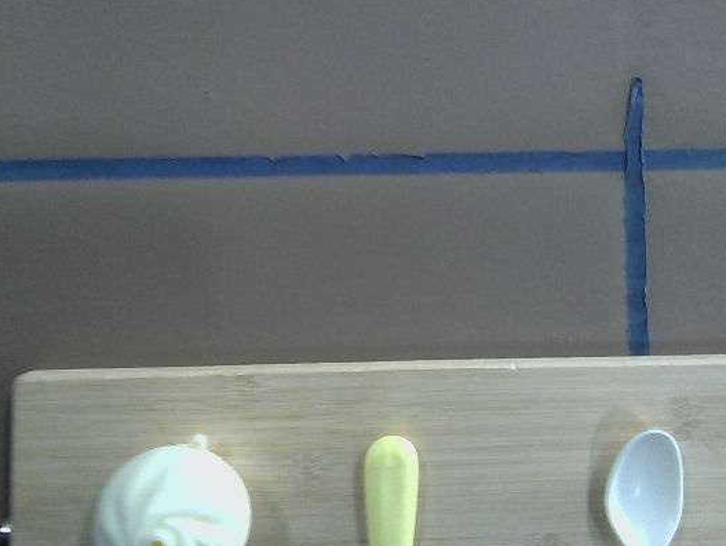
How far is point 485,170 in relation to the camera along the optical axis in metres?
0.29

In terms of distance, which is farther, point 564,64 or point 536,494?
point 564,64

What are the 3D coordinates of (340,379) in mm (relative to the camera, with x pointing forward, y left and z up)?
(272, 9, -45)

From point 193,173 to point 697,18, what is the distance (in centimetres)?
24.5

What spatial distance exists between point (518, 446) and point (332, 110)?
169mm

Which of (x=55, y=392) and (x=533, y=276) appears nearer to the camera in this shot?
(x=55, y=392)

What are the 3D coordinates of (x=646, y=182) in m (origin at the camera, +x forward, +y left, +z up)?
(0.301, -0.131, 0.042)

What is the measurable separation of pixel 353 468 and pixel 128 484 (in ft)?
0.29

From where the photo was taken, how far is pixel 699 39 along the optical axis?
0.995 ft

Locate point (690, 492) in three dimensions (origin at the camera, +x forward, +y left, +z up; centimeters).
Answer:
(28.3, -14.3, -9.6)

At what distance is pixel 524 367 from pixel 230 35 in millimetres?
196

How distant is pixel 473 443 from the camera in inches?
10.88

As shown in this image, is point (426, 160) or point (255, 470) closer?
point (255, 470)

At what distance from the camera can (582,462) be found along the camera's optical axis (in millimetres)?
280

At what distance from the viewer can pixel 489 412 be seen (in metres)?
0.28

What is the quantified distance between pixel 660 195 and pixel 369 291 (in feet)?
0.47

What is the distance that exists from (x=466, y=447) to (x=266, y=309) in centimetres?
10.5

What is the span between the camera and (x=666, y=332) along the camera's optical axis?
0.30 m

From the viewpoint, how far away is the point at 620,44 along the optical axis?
0.30 meters

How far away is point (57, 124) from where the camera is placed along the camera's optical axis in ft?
0.92

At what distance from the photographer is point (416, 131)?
11.51 inches
